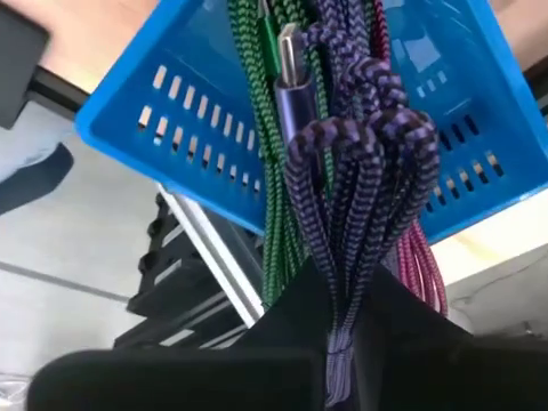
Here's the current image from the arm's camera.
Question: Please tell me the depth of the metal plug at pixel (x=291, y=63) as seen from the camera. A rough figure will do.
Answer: 0.09 m

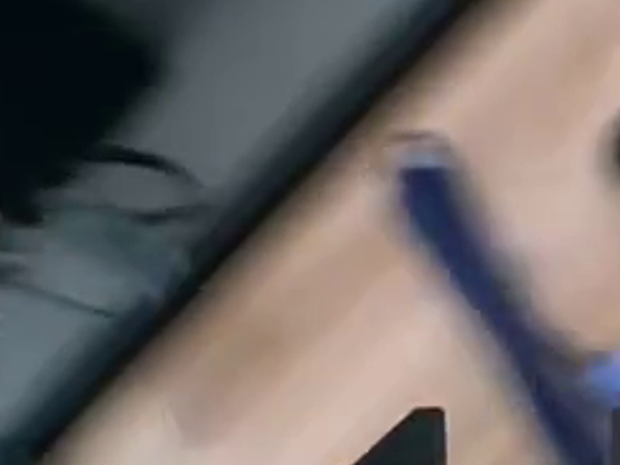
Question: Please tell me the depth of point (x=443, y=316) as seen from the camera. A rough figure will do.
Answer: 0.31 m

